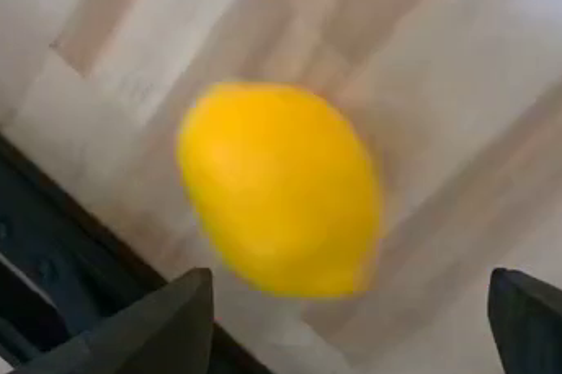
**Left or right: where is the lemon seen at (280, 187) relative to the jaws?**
Left!

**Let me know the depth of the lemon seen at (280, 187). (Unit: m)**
Somewhere near 0.14 m.

